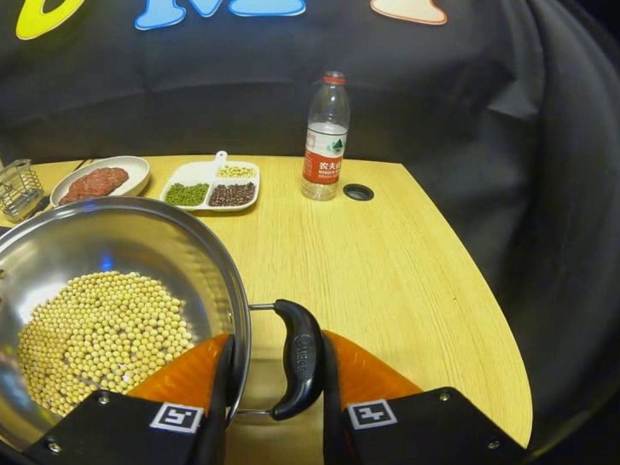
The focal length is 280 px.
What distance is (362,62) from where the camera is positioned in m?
0.437

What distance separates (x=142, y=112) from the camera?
18.26 inches

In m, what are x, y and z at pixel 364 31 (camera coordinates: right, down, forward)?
(0.128, -0.437, 0.389)

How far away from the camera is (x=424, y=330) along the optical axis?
0.259 meters

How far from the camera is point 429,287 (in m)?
0.309

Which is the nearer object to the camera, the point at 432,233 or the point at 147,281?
the point at 147,281

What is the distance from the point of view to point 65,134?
0.450 metres

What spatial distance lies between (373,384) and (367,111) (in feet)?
1.817

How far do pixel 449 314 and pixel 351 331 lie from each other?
0.121m

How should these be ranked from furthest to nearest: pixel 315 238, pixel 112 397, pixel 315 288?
pixel 315 238
pixel 315 288
pixel 112 397

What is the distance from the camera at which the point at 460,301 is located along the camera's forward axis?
0.292 metres

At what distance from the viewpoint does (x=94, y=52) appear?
32.8 cm

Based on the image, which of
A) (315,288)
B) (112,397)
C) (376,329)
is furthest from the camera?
(315,288)

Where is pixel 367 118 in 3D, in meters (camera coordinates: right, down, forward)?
(0.129, -0.266, 0.519)

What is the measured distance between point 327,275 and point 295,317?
0.184 m

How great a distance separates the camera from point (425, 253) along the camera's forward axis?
1.178ft

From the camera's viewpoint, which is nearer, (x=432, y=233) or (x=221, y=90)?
(x=432, y=233)

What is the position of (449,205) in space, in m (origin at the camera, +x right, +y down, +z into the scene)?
(0.347, -0.072, 0.616)

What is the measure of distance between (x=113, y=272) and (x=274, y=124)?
1.465 ft

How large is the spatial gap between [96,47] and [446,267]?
0.821 meters

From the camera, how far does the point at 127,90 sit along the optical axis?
16.58 inches

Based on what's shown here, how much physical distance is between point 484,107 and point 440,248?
1.326ft

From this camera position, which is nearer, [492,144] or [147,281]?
[147,281]
